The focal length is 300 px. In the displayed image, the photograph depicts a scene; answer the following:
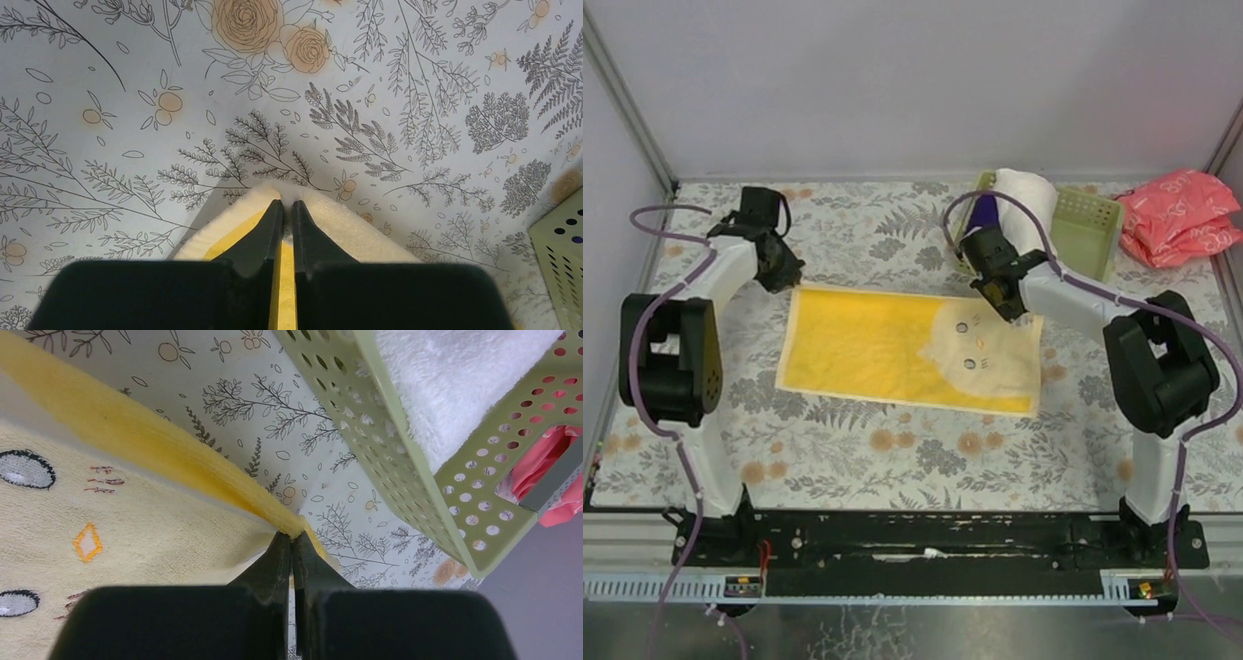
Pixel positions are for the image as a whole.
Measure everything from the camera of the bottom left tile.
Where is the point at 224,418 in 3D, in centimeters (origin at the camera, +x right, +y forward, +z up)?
(-3.8, 16.2, 4.4)

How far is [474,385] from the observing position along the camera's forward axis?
10.9cm

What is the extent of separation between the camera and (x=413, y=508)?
196 millimetres

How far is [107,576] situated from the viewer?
164mm

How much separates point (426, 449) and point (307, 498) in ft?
0.334

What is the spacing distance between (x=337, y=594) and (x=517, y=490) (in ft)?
1.165

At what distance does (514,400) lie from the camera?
0.855 feet

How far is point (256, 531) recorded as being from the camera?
0.627 ft

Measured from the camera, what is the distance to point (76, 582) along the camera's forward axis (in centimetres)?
15.8

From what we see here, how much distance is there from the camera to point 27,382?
10.7cm

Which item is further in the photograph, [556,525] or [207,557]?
[556,525]

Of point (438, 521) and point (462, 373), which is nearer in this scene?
point (462, 373)

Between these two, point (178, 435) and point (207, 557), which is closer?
point (178, 435)

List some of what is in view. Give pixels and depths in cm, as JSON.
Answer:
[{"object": "basket", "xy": [385, 446], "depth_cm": 14.8}]

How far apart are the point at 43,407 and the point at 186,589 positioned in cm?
12.3

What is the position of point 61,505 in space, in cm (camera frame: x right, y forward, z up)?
(-11.1, 14.0, -0.4)

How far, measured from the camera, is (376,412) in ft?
0.404
